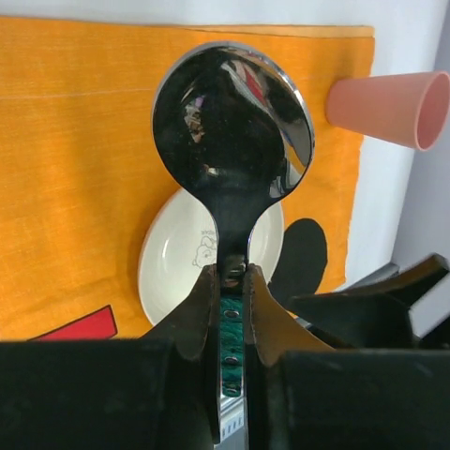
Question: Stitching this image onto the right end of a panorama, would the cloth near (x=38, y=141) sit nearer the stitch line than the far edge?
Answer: yes

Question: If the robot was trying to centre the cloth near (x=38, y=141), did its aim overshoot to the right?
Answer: yes

